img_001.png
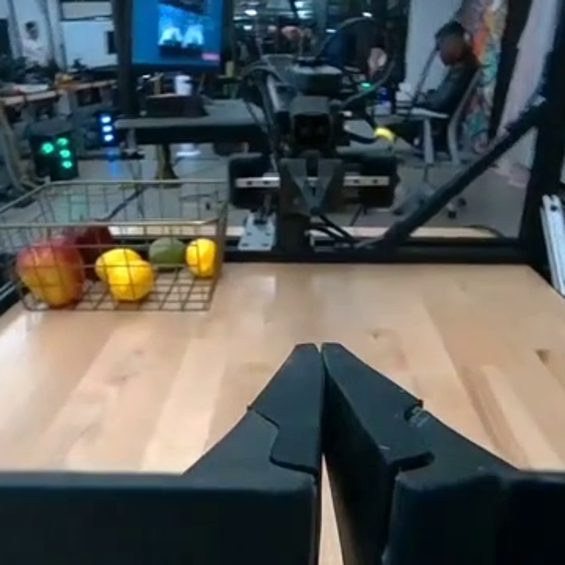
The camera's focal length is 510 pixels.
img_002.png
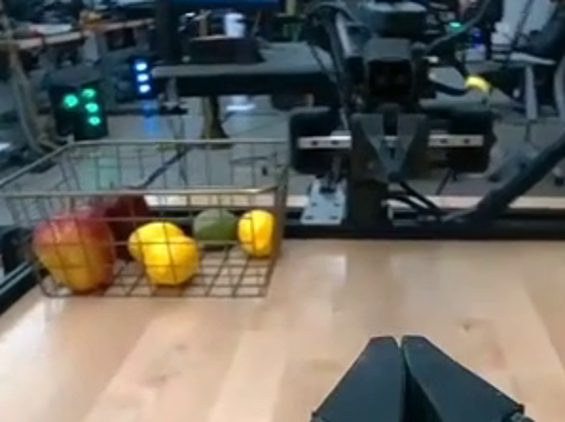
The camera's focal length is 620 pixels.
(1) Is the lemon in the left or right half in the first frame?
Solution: left
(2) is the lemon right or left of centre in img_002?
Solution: left
